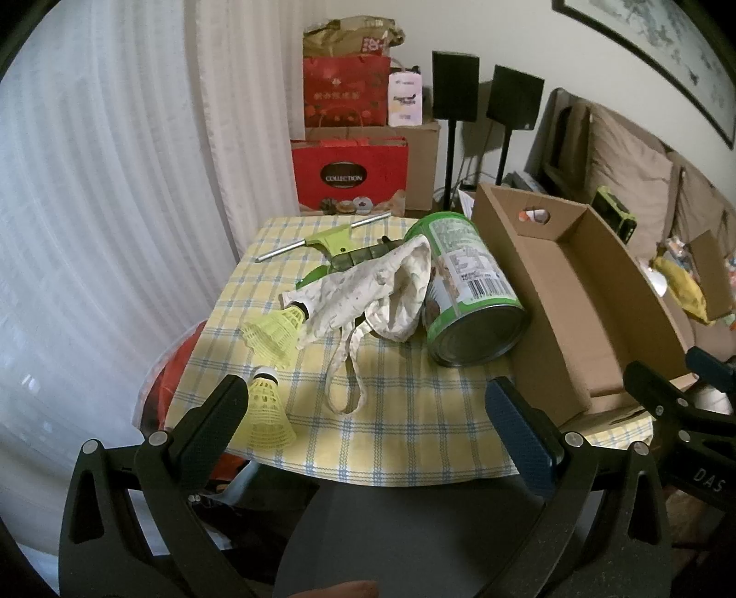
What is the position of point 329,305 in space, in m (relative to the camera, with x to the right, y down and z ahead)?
(-0.038, 0.009, 0.296)

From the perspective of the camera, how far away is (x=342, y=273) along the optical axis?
12.51 inches

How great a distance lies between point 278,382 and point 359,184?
1.882 feet

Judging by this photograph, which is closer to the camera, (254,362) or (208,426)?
(208,426)

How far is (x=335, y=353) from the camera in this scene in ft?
0.972

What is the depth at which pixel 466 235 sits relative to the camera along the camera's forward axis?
0.277 metres

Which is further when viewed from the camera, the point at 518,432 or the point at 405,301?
the point at 405,301

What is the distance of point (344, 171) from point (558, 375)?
652mm

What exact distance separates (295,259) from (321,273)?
6.0 centimetres

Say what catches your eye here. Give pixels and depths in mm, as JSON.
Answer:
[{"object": "yellow-checked bench", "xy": [414, 441], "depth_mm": 227}, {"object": "checked tablecloth", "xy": [391, 441], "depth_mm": 228}, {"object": "speckled white cloth", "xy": [377, 294], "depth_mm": 265}, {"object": "green-labelled tin can", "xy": [469, 290], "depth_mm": 227}]

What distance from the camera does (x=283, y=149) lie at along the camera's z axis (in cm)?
51.6

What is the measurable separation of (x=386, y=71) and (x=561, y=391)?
775 millimetres

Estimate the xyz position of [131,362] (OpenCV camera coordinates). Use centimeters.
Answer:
(-41.8, 11.7, 36.9)

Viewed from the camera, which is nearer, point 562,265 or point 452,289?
point 452,289

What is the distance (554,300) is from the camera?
343mm

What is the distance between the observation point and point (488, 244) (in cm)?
36.1

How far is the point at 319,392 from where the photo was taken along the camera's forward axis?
0.266 metres

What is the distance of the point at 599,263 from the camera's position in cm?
35.5
